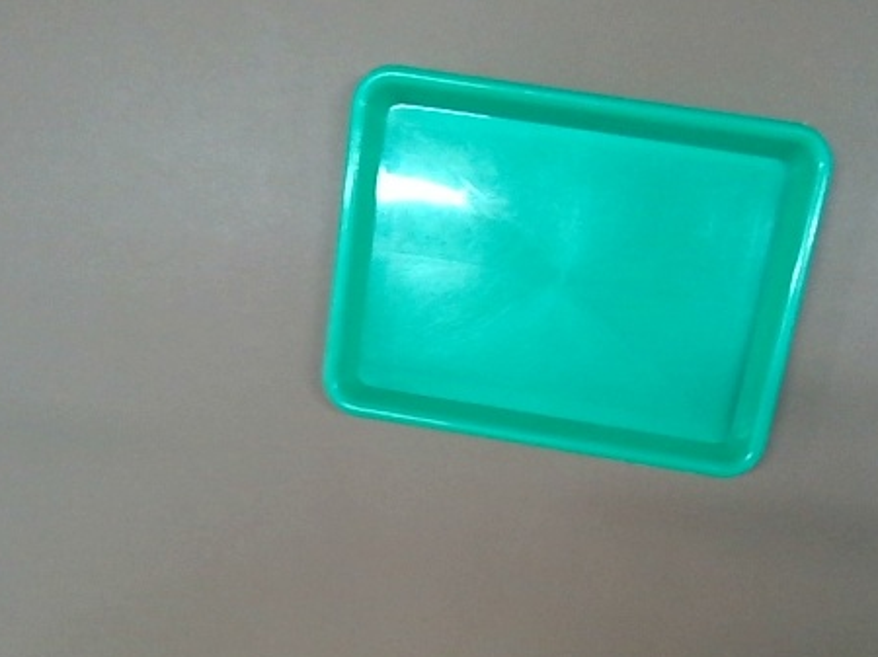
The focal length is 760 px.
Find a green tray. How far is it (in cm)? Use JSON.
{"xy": [574, 268], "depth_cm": 56.7}
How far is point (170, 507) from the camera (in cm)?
63.9
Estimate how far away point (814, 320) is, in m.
0.563
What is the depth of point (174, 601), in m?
0.660
